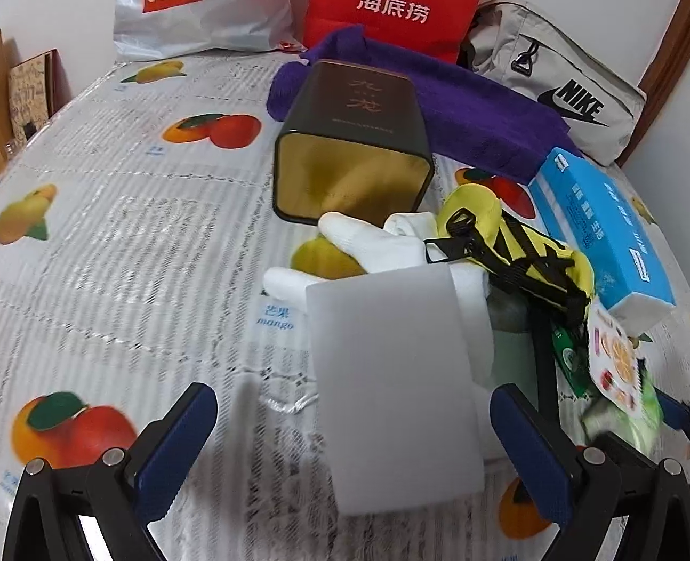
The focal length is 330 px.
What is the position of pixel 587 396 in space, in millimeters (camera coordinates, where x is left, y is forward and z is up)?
(-154, 156, -72)

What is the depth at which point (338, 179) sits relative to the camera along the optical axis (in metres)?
0.163

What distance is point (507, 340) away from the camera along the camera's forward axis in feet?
0.537

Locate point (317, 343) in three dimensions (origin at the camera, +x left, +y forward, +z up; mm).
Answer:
(9, 104, -20)

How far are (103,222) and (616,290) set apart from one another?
0.331 metres

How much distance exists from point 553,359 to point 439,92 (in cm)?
35.7

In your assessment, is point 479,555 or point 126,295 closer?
point 479,555

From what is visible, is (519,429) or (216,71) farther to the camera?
(216,71)

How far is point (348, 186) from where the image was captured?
0.549 ft

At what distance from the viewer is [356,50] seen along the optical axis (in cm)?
34.8

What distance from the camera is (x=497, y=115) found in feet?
1.188

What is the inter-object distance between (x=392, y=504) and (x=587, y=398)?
155 mm

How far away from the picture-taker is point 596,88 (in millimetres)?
334

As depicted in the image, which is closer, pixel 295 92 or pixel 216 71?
pixel 295 92

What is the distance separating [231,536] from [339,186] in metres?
0.172

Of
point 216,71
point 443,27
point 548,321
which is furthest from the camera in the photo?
point 443,27

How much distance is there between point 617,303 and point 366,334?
0.177 m

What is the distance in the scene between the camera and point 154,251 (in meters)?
0.159

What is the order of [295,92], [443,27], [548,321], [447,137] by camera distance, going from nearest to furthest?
[548,321]
[295,92]
[447,137]
[443,27]

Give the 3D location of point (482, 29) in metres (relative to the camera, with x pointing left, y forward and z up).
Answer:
(-0.206, 0.360, 0.389)

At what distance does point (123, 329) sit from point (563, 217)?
1.014 feet

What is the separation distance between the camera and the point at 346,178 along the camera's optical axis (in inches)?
6.42

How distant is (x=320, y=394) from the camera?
3.92 inches
